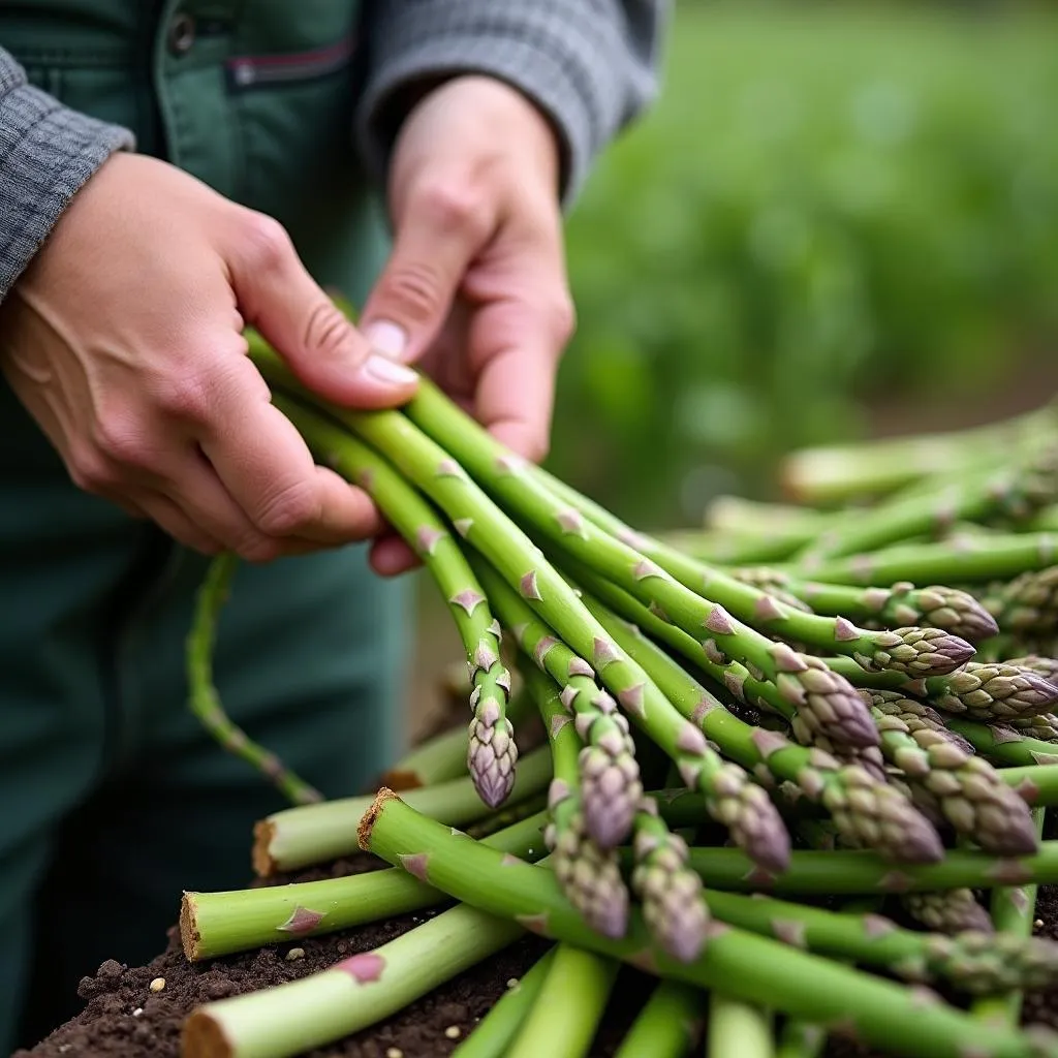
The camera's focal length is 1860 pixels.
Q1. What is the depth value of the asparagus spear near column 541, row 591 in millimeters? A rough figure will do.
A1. The depth is 477 mm.

